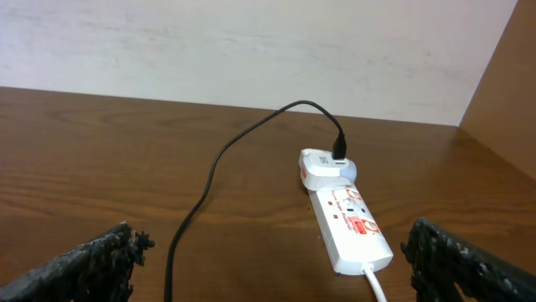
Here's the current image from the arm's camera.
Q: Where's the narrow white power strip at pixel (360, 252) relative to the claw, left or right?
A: Right
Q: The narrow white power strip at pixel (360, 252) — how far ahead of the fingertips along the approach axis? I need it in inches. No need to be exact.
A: About 5 in
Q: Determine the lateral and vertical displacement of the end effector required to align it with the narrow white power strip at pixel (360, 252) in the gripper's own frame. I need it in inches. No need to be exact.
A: Right: 4 in, down: 5 in
